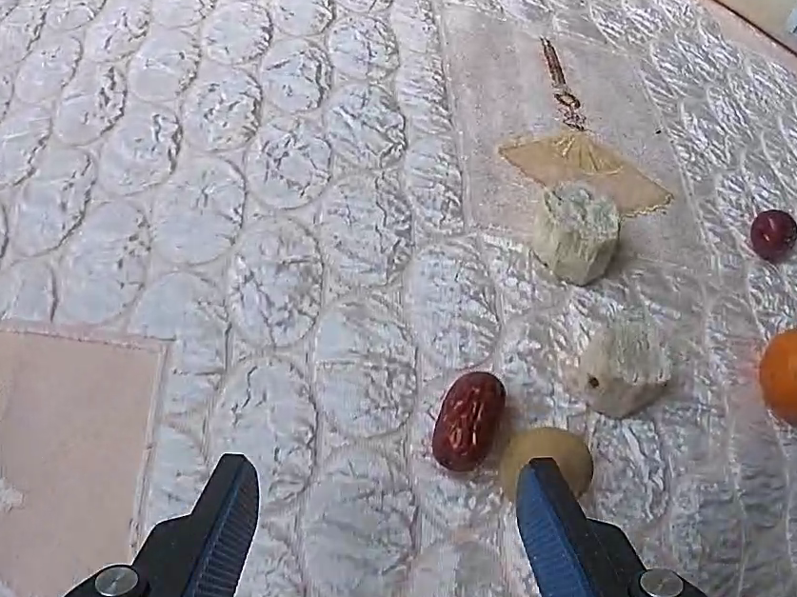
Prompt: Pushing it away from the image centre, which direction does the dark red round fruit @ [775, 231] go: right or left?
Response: right

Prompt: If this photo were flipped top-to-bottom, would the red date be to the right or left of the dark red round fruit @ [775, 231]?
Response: left

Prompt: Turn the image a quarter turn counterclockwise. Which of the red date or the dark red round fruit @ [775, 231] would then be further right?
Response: the red date

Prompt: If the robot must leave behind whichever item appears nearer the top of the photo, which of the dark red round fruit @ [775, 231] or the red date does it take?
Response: the red date

